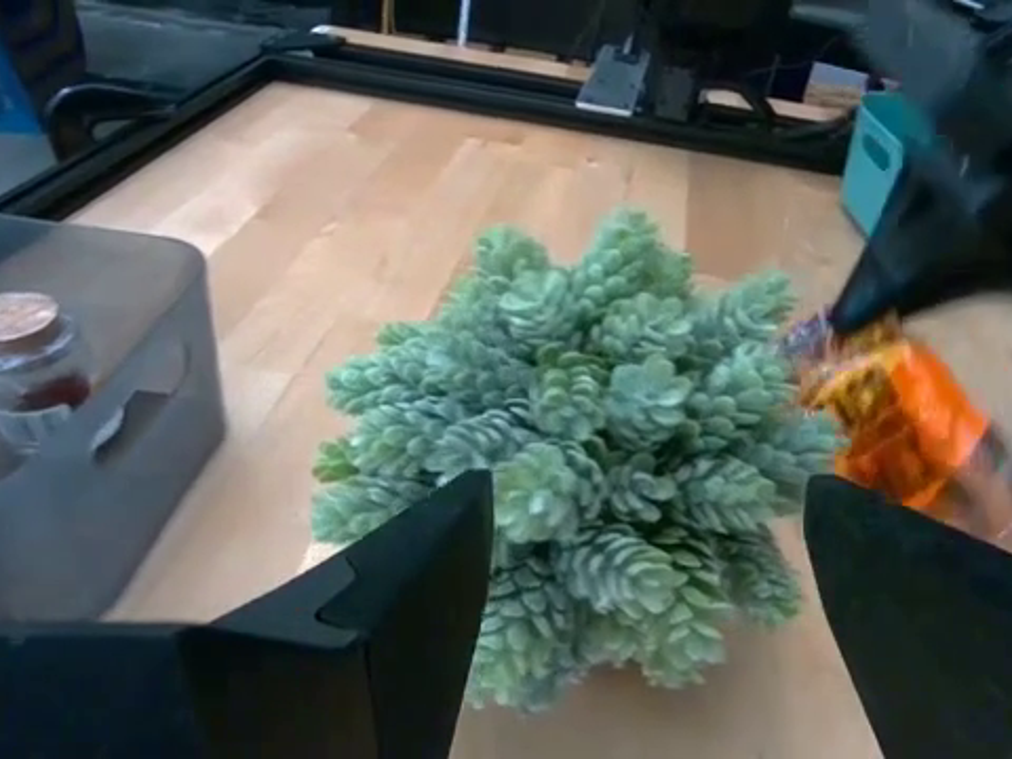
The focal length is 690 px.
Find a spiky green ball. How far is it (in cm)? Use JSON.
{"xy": [587, 380], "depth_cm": 16.0}
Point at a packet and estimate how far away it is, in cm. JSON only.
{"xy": [928, 454], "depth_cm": 23.6}
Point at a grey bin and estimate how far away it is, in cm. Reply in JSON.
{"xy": [28, 551], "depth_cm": 20.0}
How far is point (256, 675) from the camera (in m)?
0.04
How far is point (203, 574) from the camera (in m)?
0.26
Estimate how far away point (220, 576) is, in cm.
25.5
